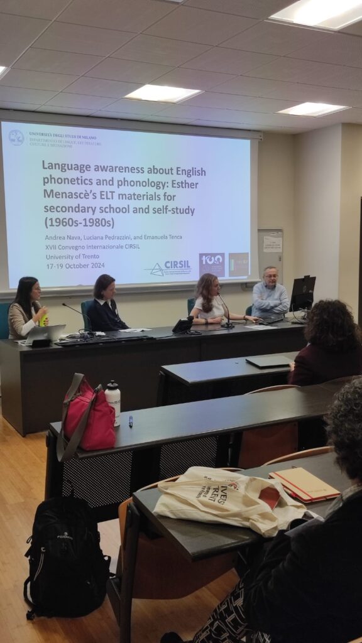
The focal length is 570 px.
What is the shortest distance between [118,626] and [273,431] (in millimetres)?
1077

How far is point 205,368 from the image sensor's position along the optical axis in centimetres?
357

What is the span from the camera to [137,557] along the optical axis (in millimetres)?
1871

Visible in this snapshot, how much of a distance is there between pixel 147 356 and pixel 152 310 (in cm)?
202

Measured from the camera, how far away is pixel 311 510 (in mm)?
1601

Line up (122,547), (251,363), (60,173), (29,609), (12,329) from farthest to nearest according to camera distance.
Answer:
(60,173)
(12,329)
(251,363)
(29,609)
(122,547)

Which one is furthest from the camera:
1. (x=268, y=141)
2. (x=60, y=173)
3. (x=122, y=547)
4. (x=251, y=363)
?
(x=268, y=141)

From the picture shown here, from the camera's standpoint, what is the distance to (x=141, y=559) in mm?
1883

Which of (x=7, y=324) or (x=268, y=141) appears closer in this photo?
(x=7, y=324)

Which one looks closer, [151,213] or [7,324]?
[7,324]

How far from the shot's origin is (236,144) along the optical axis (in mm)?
6957

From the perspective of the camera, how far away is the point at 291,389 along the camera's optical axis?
2.89 m

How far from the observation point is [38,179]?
231 inches

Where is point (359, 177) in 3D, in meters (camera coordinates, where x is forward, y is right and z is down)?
(6.86, 2.15, -1.74)

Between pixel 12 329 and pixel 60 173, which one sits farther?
pixel 60 173

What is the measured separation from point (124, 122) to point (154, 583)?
5.31 meters

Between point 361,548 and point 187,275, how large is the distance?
576cm

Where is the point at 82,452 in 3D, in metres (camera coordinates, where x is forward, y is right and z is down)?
(2.02, -0.35, 0.47)

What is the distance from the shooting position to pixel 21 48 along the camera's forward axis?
3.83 metres

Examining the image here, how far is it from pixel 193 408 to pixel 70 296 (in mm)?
3864

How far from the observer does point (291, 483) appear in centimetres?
174

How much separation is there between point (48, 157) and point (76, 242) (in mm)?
913

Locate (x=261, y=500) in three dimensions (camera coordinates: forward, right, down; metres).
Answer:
(1.60, 0.23, 0.50)
